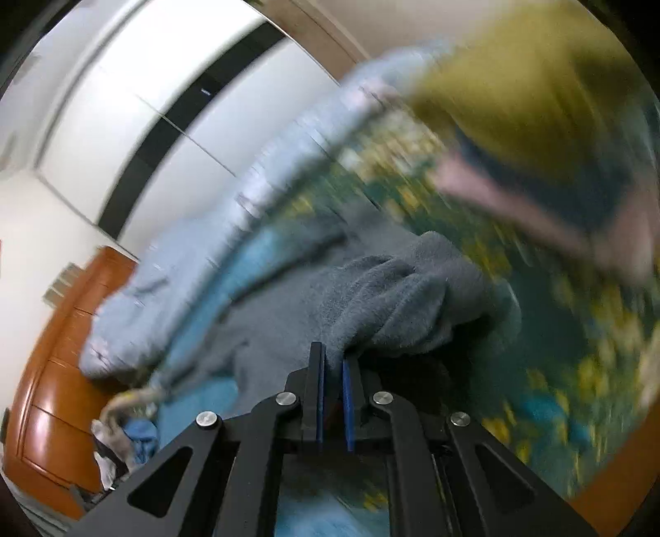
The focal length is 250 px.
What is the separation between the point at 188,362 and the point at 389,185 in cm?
56.8

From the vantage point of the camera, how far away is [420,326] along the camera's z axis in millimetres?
117

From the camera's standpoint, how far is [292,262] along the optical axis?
1.304ft

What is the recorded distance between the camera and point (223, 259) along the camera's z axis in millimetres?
656

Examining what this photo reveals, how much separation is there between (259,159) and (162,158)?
916mm

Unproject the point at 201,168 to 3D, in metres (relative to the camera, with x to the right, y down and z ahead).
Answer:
(-0.912, -0.828, 1.510)

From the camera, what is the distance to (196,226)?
137.0 centimetres

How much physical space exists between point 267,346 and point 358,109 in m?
0.56

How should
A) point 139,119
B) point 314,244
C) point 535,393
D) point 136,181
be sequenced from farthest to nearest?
point 136,181, point 139,119, point 314,244, point 535,393

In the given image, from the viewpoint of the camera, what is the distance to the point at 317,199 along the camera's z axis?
18.76 inches

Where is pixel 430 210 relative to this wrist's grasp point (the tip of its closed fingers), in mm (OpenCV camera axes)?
(109, -117, 125)

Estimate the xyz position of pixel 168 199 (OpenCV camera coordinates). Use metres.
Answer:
(-1.199, -0.635, 1.541)

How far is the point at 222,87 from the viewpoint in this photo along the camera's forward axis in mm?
1227

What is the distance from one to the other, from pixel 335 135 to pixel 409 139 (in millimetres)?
244

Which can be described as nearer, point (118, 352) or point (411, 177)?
point (411, 177)

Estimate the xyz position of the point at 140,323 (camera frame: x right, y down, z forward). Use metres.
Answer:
(-0.750, 0.154, 0.796)

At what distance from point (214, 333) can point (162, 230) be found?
165.4 centimetres

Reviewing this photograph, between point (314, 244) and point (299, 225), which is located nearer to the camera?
point (314, 244)

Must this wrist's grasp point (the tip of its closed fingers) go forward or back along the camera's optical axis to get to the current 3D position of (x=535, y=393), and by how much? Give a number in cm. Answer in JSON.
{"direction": "back", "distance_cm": 1.9}

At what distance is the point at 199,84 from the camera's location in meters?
1.15

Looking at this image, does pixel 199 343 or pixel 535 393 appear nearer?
pixel 535 393

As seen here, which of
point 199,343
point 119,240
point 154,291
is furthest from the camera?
point 119,240

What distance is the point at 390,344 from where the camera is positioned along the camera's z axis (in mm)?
118

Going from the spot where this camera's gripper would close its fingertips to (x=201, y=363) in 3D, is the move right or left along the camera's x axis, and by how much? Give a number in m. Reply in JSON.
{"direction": "left", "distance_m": 0.267}

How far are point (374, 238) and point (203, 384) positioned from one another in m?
0.41

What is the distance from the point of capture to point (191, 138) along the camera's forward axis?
136.6 cm

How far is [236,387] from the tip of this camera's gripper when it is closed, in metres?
0.26
